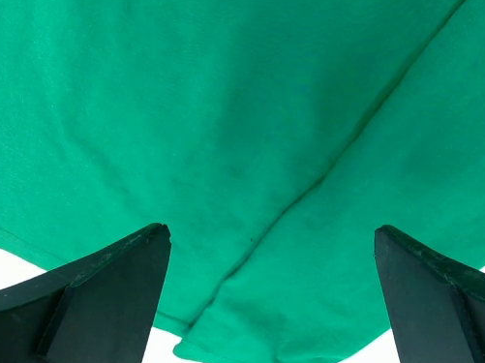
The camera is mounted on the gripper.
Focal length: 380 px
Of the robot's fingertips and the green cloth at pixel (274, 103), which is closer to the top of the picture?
The green cloth at pixel (274, 103).
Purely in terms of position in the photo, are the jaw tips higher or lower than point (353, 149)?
Lower.
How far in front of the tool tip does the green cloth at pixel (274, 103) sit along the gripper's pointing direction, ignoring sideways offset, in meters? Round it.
0.05
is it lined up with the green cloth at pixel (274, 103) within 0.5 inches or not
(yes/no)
No.
